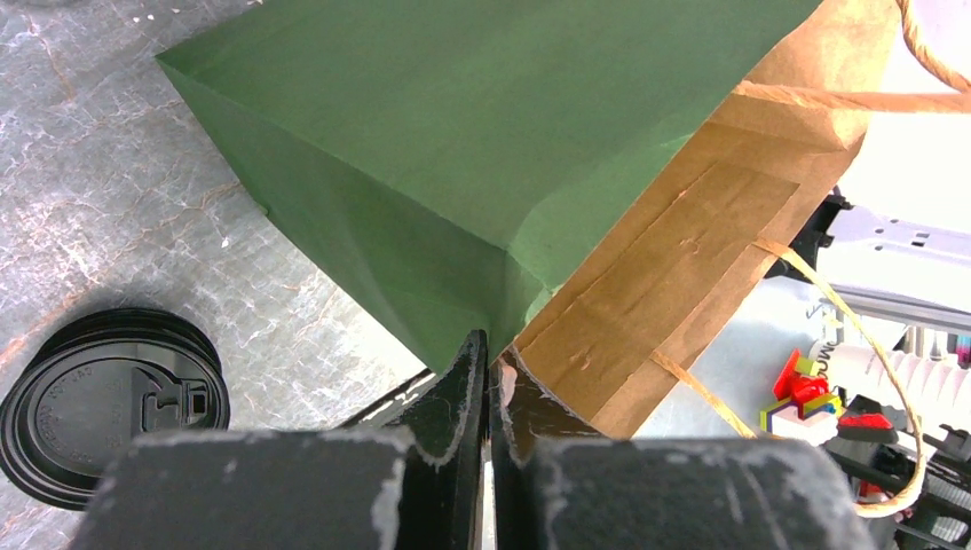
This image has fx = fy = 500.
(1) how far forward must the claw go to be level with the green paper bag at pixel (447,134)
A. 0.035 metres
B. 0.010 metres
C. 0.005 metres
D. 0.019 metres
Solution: A.
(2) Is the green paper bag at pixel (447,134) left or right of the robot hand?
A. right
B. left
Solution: B.
